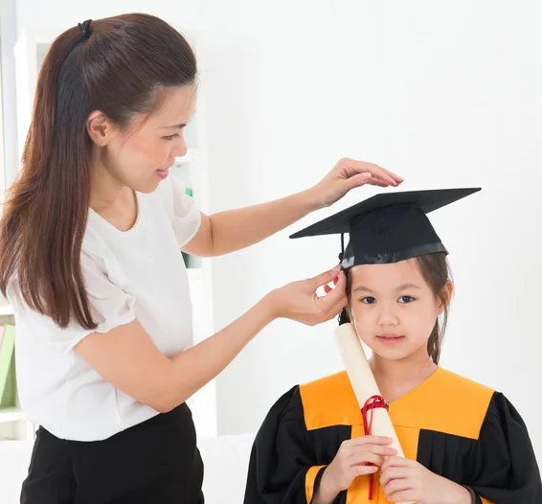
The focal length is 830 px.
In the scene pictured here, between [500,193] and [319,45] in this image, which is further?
[319,45]

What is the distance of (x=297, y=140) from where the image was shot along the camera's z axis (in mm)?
2727

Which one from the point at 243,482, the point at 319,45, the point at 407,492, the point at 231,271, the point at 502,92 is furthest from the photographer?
the point at 231,271

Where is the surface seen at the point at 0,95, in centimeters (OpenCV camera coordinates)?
(-114, -66, 350)

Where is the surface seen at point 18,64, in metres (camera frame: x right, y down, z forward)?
(-1.01, -0.75, 3.32)

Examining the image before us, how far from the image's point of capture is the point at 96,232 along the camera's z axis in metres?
1.38

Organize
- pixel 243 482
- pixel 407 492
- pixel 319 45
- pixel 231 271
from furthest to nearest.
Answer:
1. pixel 231 271
2. pixel 319 45
3. pixel 243 482
4. pixel 407 492

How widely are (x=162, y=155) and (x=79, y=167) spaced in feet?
0.44

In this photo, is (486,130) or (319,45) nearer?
(486,130)

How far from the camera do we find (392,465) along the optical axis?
127 centimetres

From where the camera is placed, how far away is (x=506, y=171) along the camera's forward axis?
164 cm

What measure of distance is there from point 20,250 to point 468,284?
97cm

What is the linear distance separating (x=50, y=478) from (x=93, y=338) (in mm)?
280

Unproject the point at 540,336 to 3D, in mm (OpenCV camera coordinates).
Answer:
(512, 161, 1576)

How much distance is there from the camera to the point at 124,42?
51.2 inches

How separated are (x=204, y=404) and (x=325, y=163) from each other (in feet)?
4.23

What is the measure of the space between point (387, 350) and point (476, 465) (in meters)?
0.23

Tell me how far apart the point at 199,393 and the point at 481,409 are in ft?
7.18

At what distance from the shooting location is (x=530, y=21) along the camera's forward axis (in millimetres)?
1534

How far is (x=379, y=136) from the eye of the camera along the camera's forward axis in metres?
2.16

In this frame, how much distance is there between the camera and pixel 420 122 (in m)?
1.93

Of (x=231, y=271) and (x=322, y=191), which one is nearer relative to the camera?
(x=322, y=191)

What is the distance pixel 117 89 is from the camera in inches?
51.2
